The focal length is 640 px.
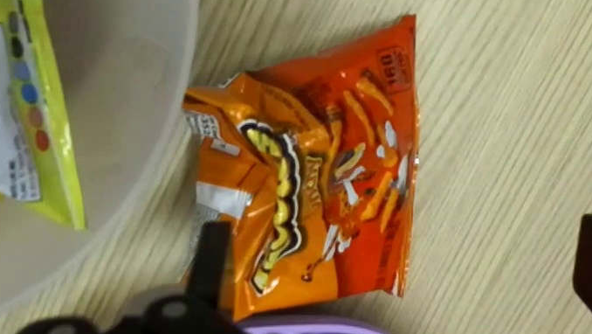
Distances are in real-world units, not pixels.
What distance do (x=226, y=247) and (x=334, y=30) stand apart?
5.54 inches

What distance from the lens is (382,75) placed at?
0.768 feet

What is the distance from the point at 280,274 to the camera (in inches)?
9.59

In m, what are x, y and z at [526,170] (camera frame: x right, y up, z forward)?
(0.104, -0.001, 0.290)

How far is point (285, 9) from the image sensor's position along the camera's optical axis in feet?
0.824

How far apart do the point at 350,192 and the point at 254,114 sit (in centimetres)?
5.7

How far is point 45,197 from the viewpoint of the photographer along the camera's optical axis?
17.6 centimetres

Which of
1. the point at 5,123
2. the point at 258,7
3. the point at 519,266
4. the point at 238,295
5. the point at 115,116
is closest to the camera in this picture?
the point at 5,123

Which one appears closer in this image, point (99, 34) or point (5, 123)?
point (5, 123)

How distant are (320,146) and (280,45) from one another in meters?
0.065

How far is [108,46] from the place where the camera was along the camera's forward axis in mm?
234

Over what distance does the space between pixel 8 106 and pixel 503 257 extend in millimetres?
227

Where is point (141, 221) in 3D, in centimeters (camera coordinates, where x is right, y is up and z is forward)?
(-6.5, -2.3, 26.5)

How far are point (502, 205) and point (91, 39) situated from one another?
7.52 inches

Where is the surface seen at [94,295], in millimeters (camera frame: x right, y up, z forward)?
(-86, -54, 270)

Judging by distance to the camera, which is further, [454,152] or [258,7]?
[454,152]

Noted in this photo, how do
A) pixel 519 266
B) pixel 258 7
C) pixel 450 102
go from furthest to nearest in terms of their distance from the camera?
pixel 519 266, pixel 450 102, pixel 258 7

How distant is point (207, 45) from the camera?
250 mm

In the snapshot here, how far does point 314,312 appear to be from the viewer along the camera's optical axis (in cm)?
29.2

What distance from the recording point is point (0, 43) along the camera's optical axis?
0.166m

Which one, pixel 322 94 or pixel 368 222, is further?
pixel 368 222

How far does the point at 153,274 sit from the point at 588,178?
0.202 m

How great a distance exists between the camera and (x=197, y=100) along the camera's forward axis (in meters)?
0.212
